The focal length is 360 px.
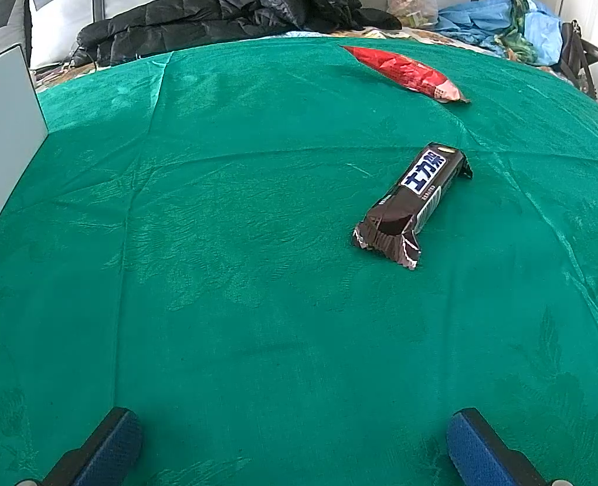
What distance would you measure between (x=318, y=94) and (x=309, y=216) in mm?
167

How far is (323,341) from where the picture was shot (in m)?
0.126

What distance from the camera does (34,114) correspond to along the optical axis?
0.247 meters

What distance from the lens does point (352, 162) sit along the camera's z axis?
214mm

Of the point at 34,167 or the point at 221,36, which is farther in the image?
the point at 221,36

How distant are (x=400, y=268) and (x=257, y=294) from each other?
0.062 metres

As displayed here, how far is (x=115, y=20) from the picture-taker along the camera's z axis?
741mm

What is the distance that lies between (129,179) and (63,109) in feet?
0.734

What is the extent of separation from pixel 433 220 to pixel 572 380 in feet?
0.339

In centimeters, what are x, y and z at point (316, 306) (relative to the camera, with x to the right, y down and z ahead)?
(0.7, 2.4, 13.7)

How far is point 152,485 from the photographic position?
8.6cm

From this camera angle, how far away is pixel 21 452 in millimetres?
87

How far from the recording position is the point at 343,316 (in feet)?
0.440

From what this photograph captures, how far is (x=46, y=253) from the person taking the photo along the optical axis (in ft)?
0.523

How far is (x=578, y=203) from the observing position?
0.671 feet

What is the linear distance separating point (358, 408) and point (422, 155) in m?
0.141

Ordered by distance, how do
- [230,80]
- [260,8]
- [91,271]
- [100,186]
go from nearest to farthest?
1. [91,271]
2. [100,186]
3. [230,80]
4. [260,8]

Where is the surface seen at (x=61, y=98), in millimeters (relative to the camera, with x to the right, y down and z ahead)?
(-289, -195, 353)

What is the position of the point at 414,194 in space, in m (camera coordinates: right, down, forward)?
(0.054, -0.024, 0.163)

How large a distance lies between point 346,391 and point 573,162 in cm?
30.2

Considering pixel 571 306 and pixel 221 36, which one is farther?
pixel 221 36

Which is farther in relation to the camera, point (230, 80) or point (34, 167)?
point (230, 80)

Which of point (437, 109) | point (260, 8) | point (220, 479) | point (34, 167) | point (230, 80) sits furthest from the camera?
point (260, 8)
